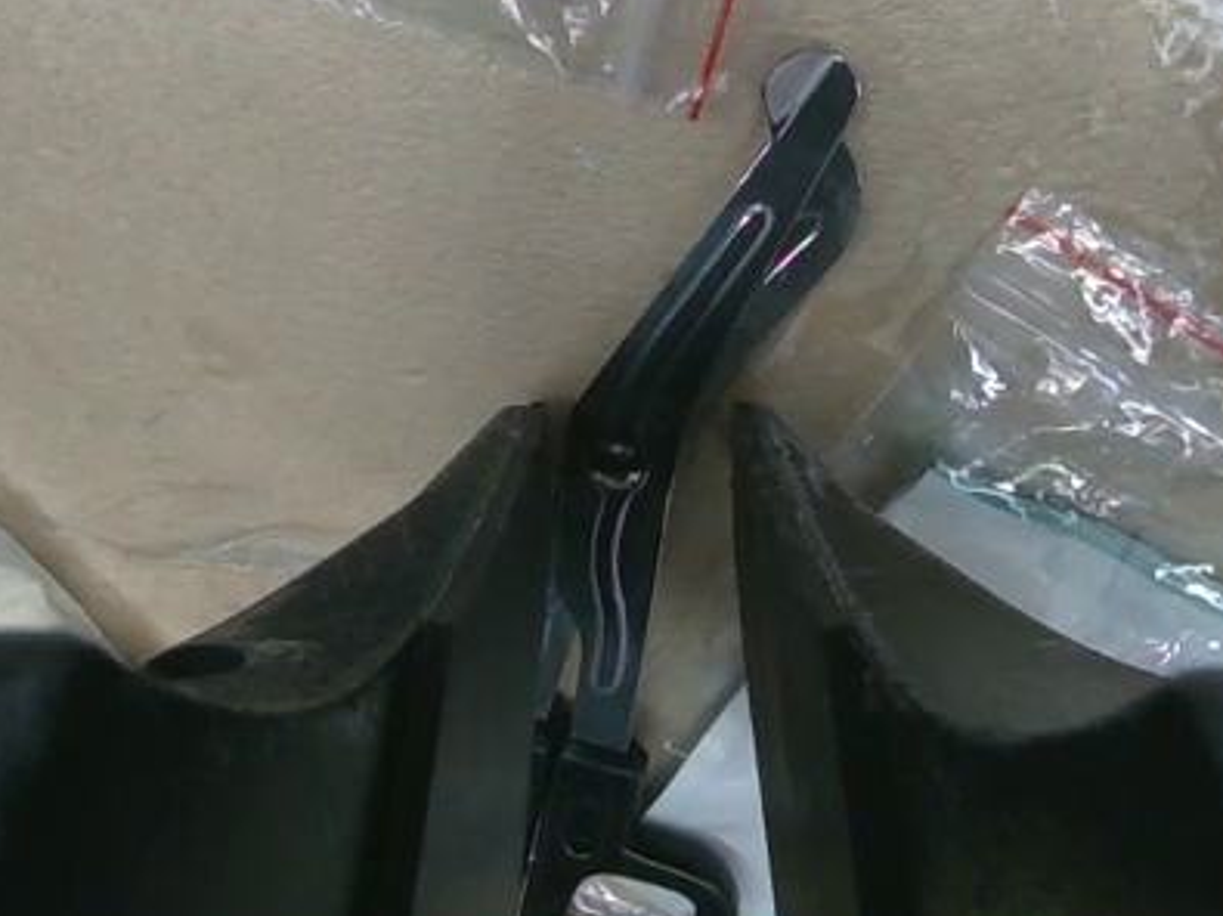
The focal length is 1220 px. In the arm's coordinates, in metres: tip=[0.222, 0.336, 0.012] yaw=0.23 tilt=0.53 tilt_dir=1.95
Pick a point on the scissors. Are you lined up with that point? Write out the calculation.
Scissors: pixel (781, 233)
Where the gripper would land: (638, 431)
Offset right in the image ≈ 0.016 m
Offset up in the image ≈ 0.026 m
Image right, in the arm's axes = (cos(yaw), sin(yaw)) = (cos(0.23), sin(0.23)) = (0.974, 0.228)
Image up, in the arm's axes = (-sin(yaw), cos(yaw)) = (-0.228, 0.974)
Move = offset right × image right + offset up × image up = 0.016 × (0.974, 0.228) + 0.026 × (-0.228, 0.974) = (0.010, 0.029) m
New position = tip + move = (0.222, 0.336) + (0.010, 0.029) = (0.232, 0.365) m
Distance to move = √(0.010² + 0.029²) = 0.031 m
Lined up (within 0.02 m)? 0.031 ≥ 0.02, so no
